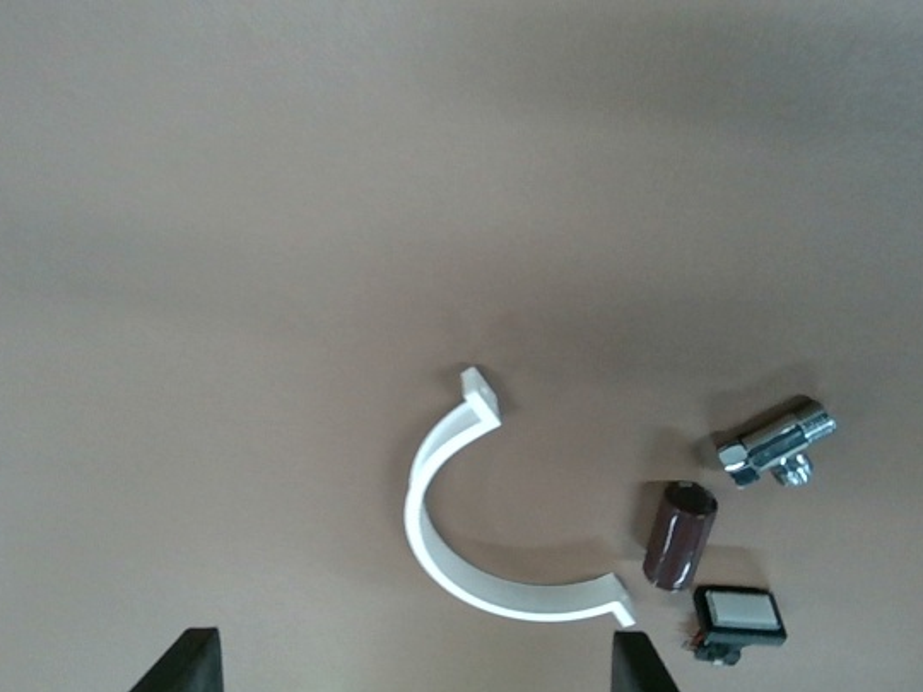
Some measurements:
<question>Which horizontal direction in the frame leads the white curved bracket to the metal fitting?</question>
<answer>right</answer>
<question>Getting the brown cylinder to the white curved bracket means moving it which way on screen, right or left?</question>
<answer>left</answer>
<question>Would moving the small black switch left or right bring it to the horizontal centre of the image?</question>
<answer>left</answer>
<question>The metal fitting remains still. In the picture, must the white curved bracket travel down or up to get to it?</question>
<answer>up</answer>
<question>Which direction on screen, down or up, brings the small black switch to the metal fitting?</question>
<answer>up</answer>
